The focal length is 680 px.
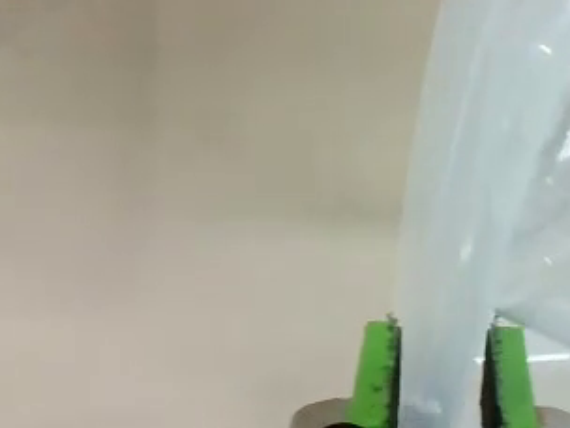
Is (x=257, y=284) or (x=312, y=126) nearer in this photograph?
(x=312, y=126)

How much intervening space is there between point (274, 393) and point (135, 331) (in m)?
0.101

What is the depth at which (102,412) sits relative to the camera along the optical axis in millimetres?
424

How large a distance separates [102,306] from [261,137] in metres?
0.137

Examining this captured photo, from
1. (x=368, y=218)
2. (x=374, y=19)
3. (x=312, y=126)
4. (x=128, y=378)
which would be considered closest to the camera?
(x=374, y=19)

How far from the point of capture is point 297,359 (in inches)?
16.17

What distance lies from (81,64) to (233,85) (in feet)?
0.231

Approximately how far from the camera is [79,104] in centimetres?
30.4

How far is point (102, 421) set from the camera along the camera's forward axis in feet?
1.405

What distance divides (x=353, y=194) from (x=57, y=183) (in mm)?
150

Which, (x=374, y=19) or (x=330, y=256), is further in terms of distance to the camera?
(x=330, y=256)

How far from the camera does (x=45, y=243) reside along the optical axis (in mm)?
346

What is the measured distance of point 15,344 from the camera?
384 mm

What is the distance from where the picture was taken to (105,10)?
281 millimetres

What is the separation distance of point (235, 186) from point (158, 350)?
0.122 metres

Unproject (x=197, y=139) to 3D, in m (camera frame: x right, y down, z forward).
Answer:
(-0.042, -0.035, 0.321)

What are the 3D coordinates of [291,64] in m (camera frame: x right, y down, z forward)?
(0.002, -0.067, 0.303)

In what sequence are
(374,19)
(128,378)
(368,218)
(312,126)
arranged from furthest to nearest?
(128,378)
(368,218)
(312,126)
(374,19)

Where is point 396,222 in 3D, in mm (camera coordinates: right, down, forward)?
(59, 5, 358)

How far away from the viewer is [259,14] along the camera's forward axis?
0.946 feet

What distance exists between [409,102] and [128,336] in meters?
0.208

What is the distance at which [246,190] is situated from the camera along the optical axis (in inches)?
13.34

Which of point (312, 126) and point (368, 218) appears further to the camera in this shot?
point (368, 218)
